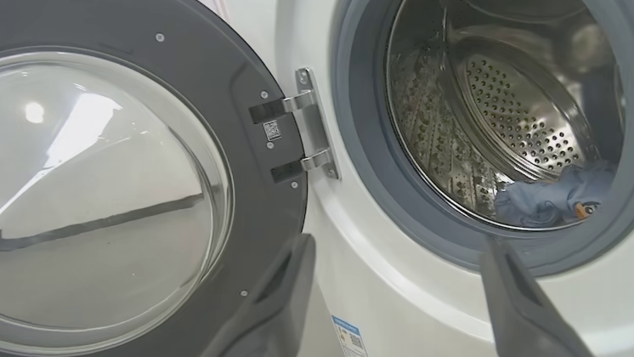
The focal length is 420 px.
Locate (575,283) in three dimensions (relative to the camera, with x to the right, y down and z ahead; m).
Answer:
(0.235, 0.096, 0.343)

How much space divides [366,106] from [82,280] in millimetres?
358

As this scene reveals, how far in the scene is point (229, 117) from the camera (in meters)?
0.486

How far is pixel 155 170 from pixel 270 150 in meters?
0.125

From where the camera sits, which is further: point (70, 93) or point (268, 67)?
point (268, 67)

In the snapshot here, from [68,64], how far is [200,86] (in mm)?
115

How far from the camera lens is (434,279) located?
0.487m

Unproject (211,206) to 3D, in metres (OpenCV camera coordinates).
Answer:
(-0.117, 0.033, 0.489)

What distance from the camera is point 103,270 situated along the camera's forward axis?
465 millimetres

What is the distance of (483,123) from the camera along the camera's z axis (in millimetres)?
774

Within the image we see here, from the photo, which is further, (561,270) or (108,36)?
(108,36)

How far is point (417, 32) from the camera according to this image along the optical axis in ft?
2.271

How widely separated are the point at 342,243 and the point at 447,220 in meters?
0.154

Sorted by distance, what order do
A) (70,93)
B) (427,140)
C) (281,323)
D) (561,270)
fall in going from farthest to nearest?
(427,140)
(70,93)
(561,270)
(281,323)

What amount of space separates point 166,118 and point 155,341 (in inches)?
10.38

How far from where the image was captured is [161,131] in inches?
16.84

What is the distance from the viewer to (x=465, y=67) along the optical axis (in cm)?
75.2

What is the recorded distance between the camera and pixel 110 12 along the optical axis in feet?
1.439

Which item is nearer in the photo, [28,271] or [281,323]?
[281,323]

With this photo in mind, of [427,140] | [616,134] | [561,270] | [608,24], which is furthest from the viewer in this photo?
[427,140]

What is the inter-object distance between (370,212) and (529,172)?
370 millimetres

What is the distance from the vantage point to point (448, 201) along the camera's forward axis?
52.8 centimetres

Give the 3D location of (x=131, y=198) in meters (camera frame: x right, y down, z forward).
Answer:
(-0.182, 0.022, 0.445)
